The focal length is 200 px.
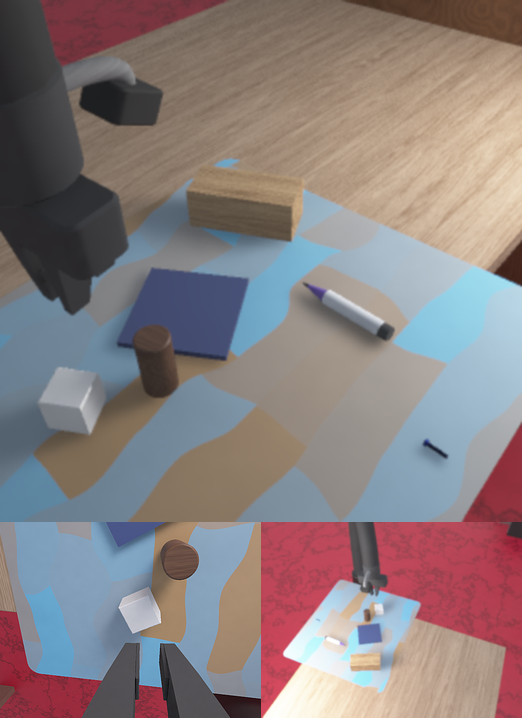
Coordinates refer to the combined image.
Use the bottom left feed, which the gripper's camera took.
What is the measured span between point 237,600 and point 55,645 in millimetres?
250

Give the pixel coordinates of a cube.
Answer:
(140,610)

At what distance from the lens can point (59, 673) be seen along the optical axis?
0.308m

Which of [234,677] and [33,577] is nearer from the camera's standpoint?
[33,577]

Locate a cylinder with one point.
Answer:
(178, 559)

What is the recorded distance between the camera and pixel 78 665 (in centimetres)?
29.6

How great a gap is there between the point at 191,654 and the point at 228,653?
4.9 centimetres

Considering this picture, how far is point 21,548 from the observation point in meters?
0.231

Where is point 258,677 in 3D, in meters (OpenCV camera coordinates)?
(0.180, 0.081, 0.271)

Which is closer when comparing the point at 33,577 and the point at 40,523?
the point at 40,523

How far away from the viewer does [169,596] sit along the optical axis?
0.236 m

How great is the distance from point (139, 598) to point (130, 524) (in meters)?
0.076

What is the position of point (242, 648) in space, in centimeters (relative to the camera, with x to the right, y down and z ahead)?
(14.7, 3.8, 25.5)

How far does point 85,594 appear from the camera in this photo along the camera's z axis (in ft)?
0.809

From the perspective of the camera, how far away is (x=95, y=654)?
0.285 meters

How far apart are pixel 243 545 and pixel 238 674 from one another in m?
0.173

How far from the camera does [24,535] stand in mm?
224

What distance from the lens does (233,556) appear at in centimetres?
20.9
